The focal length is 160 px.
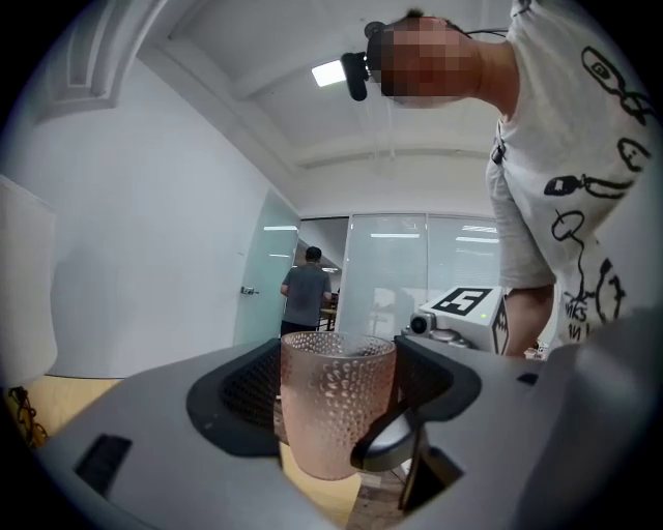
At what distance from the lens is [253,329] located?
5.769 ft

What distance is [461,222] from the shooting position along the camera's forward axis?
1.757 metres

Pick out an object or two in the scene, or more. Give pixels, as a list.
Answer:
- cup [337,414]

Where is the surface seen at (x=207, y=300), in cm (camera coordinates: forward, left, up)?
(123.8, 119.4, -35.1)

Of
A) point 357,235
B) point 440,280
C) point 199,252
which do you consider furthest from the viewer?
point 357,235

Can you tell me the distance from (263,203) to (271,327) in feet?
5.616

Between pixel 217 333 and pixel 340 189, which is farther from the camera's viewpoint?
pixel 340 189

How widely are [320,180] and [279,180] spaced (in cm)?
74.4

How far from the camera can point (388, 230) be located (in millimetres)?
2066

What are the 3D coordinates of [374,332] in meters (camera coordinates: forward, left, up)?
(1.864, -0.526, -0.879)

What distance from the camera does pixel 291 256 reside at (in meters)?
2.449

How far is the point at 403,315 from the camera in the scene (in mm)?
1797

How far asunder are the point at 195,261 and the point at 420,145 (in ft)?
10.479

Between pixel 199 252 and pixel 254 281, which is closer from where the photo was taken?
pixel 199 252

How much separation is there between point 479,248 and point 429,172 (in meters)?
1.372

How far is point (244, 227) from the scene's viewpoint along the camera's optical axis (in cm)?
162.3

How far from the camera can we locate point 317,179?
8.666 ft

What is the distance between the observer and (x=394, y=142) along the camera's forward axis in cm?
195.7
